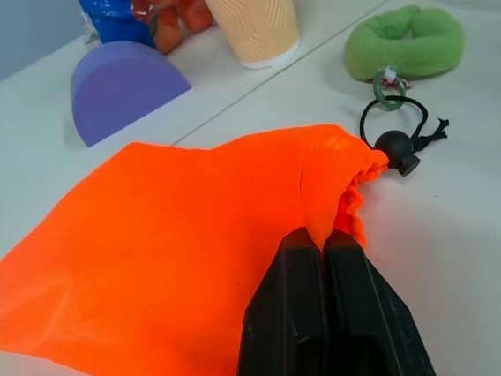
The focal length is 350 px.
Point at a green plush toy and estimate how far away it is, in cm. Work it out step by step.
Pixel: (377, 44)
Endpoints: (346, 45), (464, 39)
Apparent size = √((464 - 346)² + (45 - 39)²) = 118 px
True size ≈ 6.9 cm
Depth = focal length × true size / apparent size = 350 × 6.9 / 118 = 20.5 cm
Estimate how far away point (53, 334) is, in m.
0.151
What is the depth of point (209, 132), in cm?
24.7
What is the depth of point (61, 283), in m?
0.163
